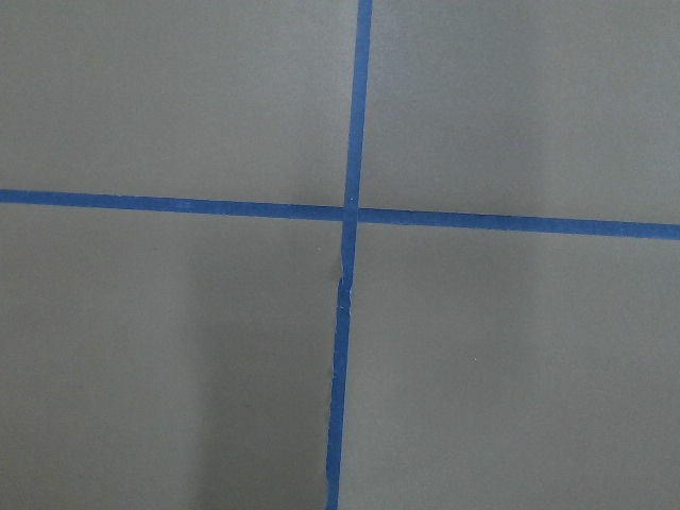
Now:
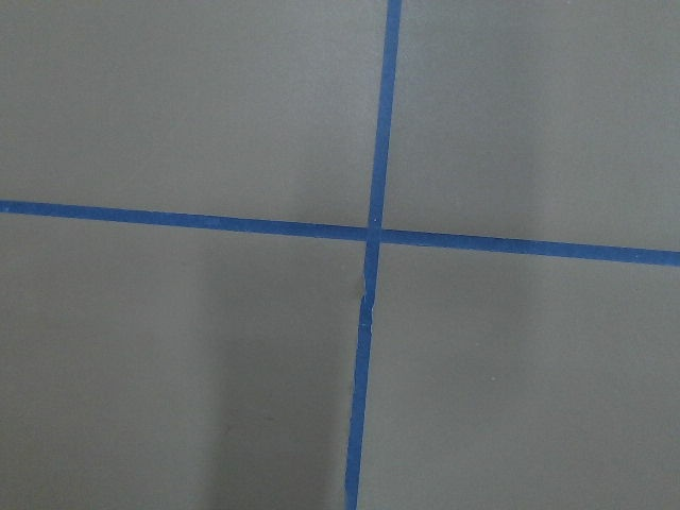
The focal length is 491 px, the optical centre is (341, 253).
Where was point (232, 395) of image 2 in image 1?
[208, 383]
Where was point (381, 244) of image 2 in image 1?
[359, 224]
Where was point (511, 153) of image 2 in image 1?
[491, 126]
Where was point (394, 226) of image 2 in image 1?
[371, 205]
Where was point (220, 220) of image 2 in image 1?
[191, 203]
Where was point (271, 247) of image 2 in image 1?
[245, 229]
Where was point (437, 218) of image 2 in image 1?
[415, 195]
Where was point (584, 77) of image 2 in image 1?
[566, 44]
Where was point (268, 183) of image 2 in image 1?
[240, 163]
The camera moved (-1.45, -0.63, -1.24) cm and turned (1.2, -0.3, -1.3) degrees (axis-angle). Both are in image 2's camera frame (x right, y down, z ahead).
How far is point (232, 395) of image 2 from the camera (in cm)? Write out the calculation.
Match in image 1: (208, 383)
Lens distortion: small
Corrected for the turn = (208, 383) rotated by (-1.2, 0.3, 1.3) degrees = (207, 391)
Parallax in x = 207 - 232 = -25 px
Pixels from centre = 207 - 341 = -134 px
Depth = (focal length * move right - pixels from centre * move ahead) / parallax = (491 * (-1.45) - (-134) * (-1.24)) / (-25) = (-711.95 - 166.16) / (-25) = -878.11 / (-25) = 35.1 cm
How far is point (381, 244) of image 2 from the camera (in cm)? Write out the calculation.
Match in image 1: (359, 224)
Lens distortion: small
Corrected for the turn = (359, 224) rotated by (-1.2, 0.3, 1.3) degrees = (362, 235)
Parallax in x = 362 - 381 = -19 px
Pixels from centre = 362 - 341 = 21 px
Depth = (focal length * move right - pixels from centre * move ahead) / parallax = (491 * (-1.45) - 21 * (-1.24)) / (-19) = (-711.95 - (-26.04)) / (-19) = -685.91 / (-19) = 36.1 cm
